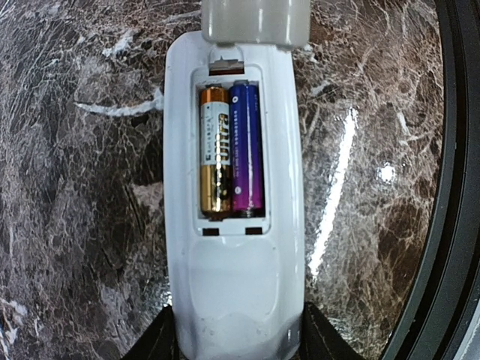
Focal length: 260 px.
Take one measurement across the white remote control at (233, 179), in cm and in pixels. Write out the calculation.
Real size ≈ 4.7 cm
Opposite edges: (163, 178), (302, 181)
Apparent size = √((302 - 163)² + (181 - 178)²) = 139 px
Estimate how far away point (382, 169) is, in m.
0.10
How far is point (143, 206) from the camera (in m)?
0.10
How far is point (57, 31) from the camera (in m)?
0.12
